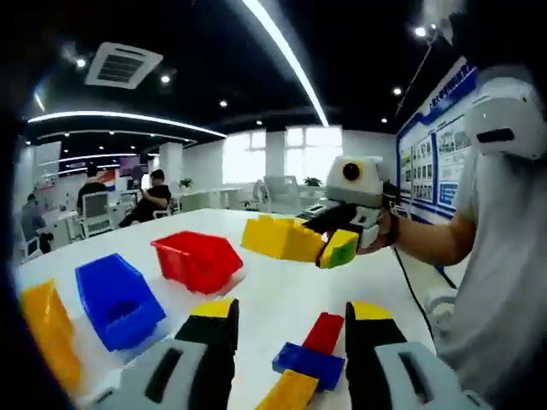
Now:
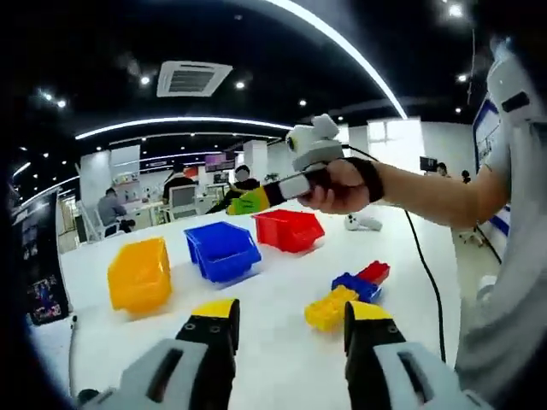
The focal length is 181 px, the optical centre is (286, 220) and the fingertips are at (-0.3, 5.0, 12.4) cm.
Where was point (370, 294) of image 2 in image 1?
[329, 374]
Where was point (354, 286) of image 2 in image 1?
[307, 366]
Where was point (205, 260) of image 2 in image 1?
[97, 323]
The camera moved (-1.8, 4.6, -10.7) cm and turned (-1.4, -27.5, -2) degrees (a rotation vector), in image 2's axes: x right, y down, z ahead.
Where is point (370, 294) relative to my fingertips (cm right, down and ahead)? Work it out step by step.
In image 1: (329, 374)
Lens distortion: too large to triangulate
Depth ≈ 19.6 cm
Right of the camera ≈ 10.6 cm
Down from the camera ≈ 9.3 cm
Offset = (right, down, depth) − fingertips = (10.6, 9.3, 19.6) − (-0.3, 5.0, 12.4) = (10.9, 4.3, 7.2) cm
Between the fingers? no
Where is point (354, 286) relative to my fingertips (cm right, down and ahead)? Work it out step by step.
In image 1: (307, 366)
Lens distortion: too large to triangulate
Depth ≈ 21.4 cm
Right of the camera ≈ 8.9 cm
Down from the camera ≈ 8.7 cm
Offset = (right, down, depth) − fingertips = (8.9, 8.7, 21.4) − (-0.3, 5.0, 12.4) = (9.2, 3.7, 9.0) cm
Between the fingers? no
